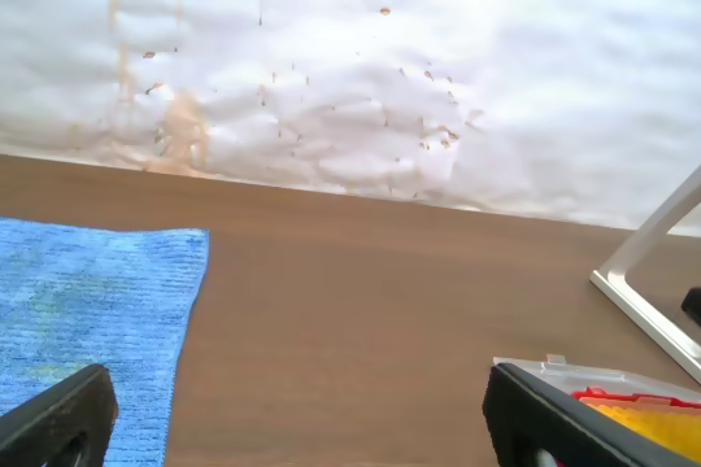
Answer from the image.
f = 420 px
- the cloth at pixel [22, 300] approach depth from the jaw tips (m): 0.21
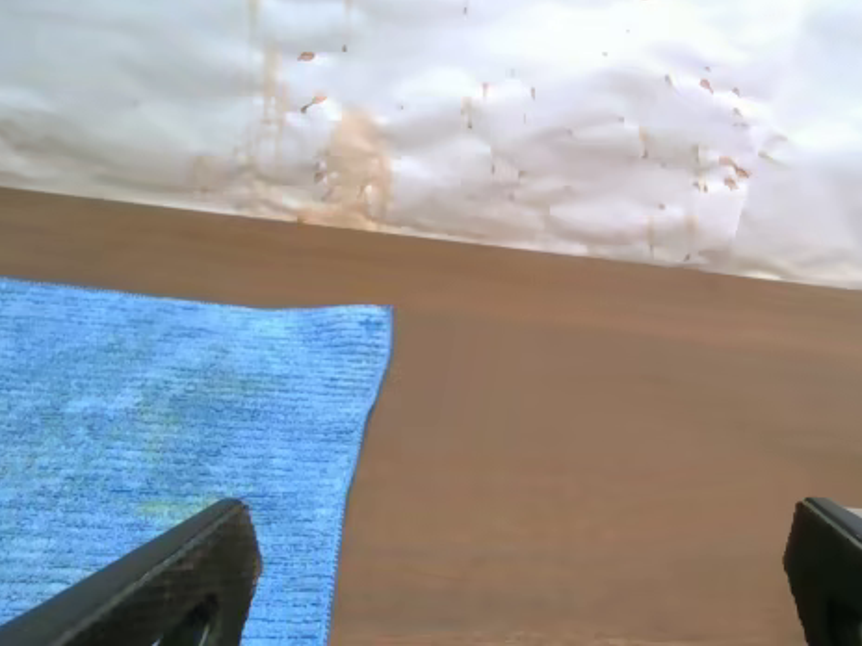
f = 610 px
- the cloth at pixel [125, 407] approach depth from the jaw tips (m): 0.21
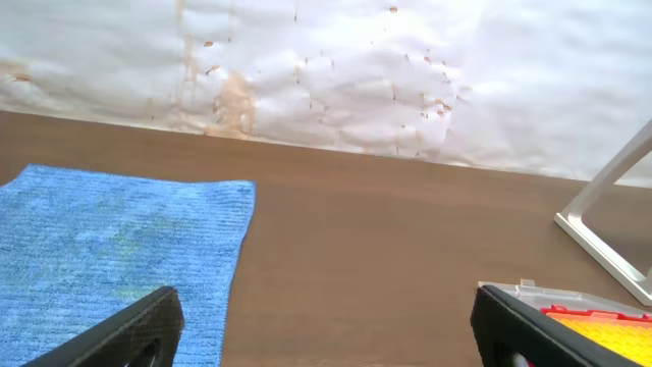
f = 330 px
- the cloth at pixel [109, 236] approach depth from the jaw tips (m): 0.21
